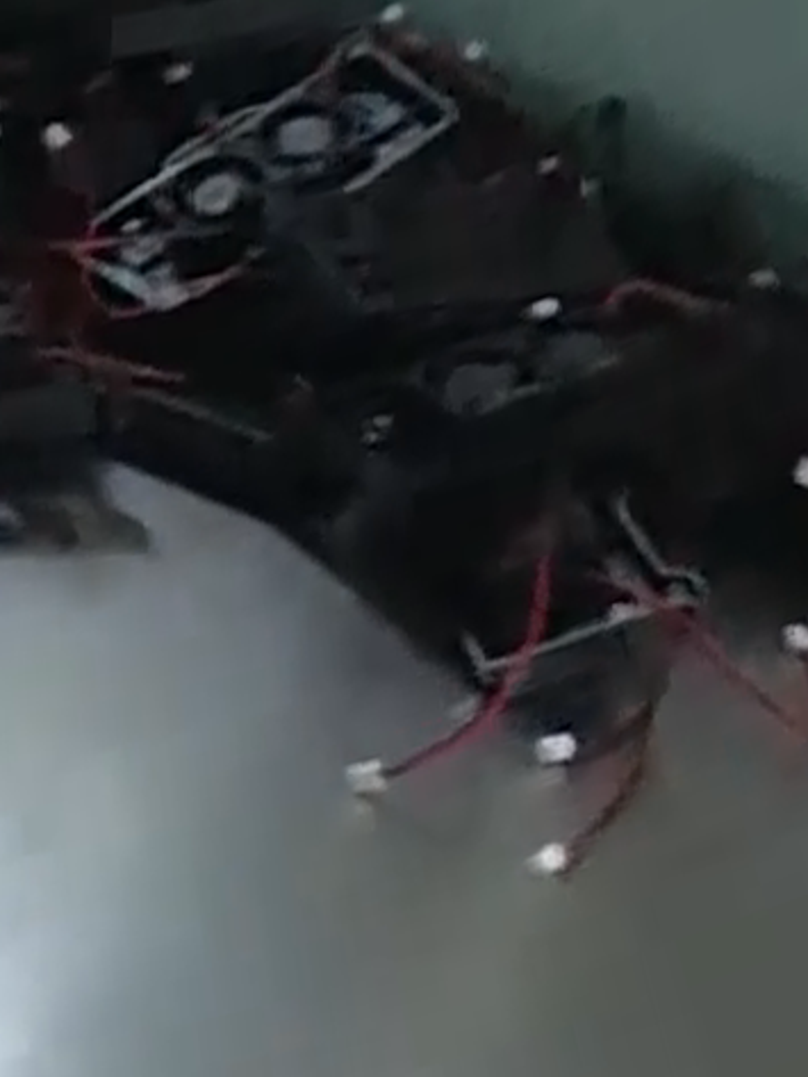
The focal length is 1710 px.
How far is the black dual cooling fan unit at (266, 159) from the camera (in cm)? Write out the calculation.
Endpoints: (92, 289), (424, 78)
Actual size ≈ 14.8 cm
Size in the image = √((424 - 92)² + (289 - 78)²) = 393 px
Depth = focal length × actual size / size in the image = 1710 × 14.8 / 393 = 64.4 cm
